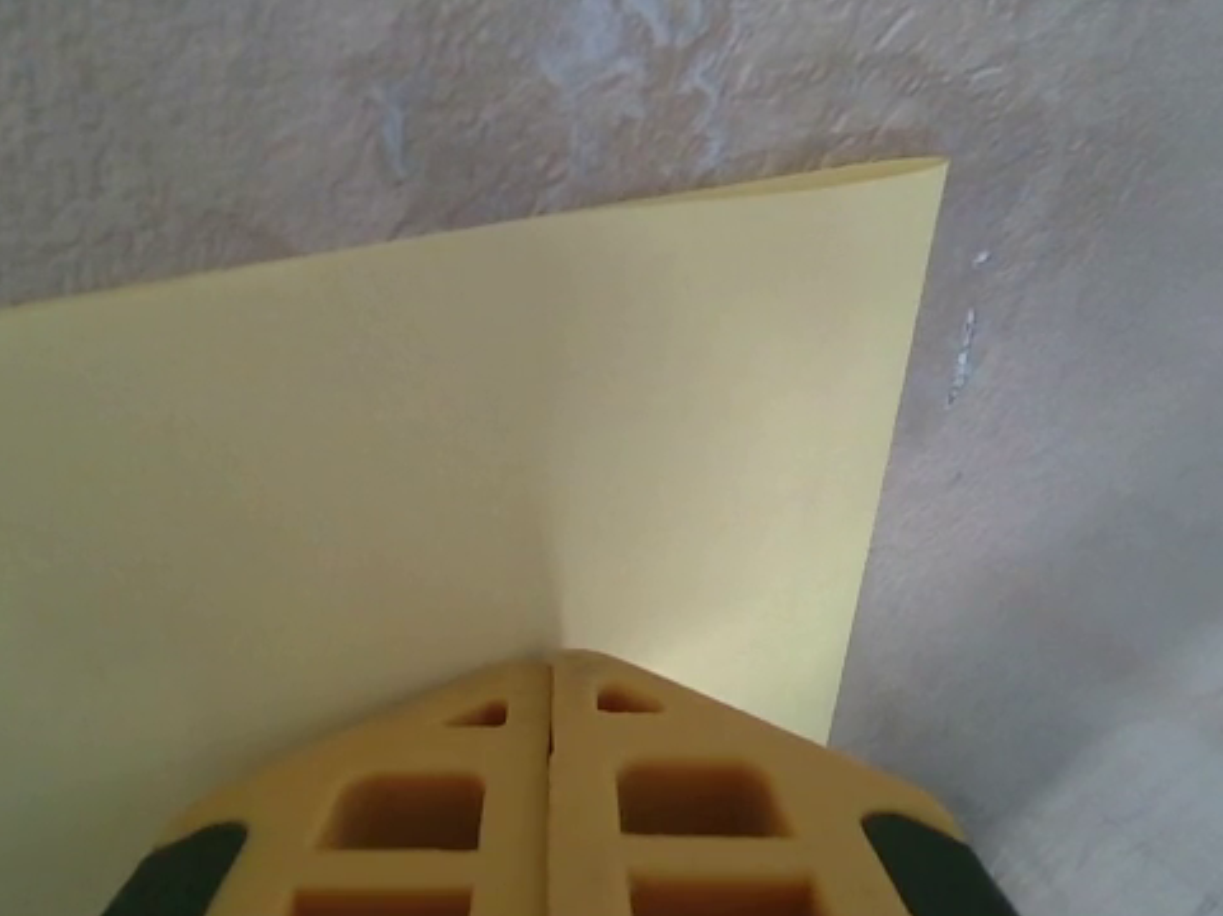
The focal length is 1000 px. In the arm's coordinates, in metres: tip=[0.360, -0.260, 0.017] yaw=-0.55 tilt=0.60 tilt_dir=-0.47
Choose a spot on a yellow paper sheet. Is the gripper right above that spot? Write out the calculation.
Yellow paper sheet: pixel (80, 553)
Where the gripper would land: (544, 698)
Offset right in the picture ≈ -0.036 m
Offset up in the picture ≈ 0.031 m
Picture right, in the arm's axes = (cos(yaw), sin(yaw)) = (cos(-0.55), sin(-0.55)) = (0.853, -0.523)
Picture up, in the arm's axes = (-sin(yaw), cos(yaw)) = (0.523, 0.853)
Move = offset right × picture right + offset up × picture up = -0.036 × (0.853, -0.523) + 0.031 × (0.523, 0.853) = (-0.014, 0.045) m
New position = tip + move = (0.360, -0.260) + (-0.014, 0.045) = (0.346, -0.215) m
Distance to move = √((-0.014)² + 0.045²) = 0.047 m
Lined up (within 0.02 m)? 0.047 ≥ 0.02, so no
